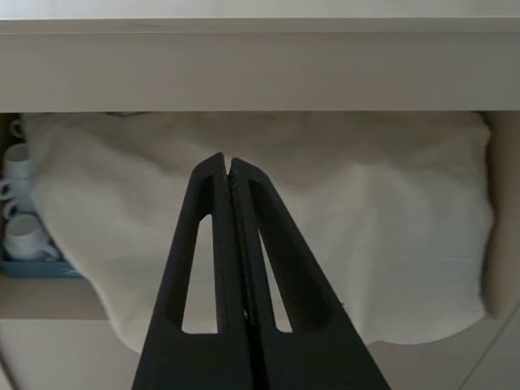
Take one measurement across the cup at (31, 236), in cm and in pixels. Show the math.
Real size ~ 7.3 cm
Edge pixels: (31, 214), (32, 260)
Apparent size = sqrt((32 - 31)**2 + (260 - 214)**2) = 46 px
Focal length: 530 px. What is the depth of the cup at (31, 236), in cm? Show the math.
Distance = focal length * real size / apparent size = 530 * 7.3 / 46 = 84.1 cm
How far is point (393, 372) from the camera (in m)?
0.907
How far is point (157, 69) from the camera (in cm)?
51.1
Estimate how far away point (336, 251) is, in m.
0.775
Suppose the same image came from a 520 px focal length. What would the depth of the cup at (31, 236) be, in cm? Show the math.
Distance = focal length * real size / apparent size = 520 * 7.3 / 46 = 82.5 cm
